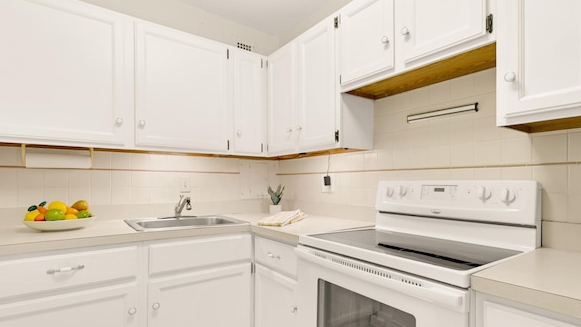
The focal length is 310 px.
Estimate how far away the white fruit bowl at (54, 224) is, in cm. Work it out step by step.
Edge pixels: (24, 224), (94, 220)
Physical span: about 35.0 cm
Span in pixels = sqrt((94 - 24)^2 + (224 - 220)^2) = 70 px
Distance = focal length * physical span / span in pixels = 310 * 35.0 / 70 = 155.0 cm
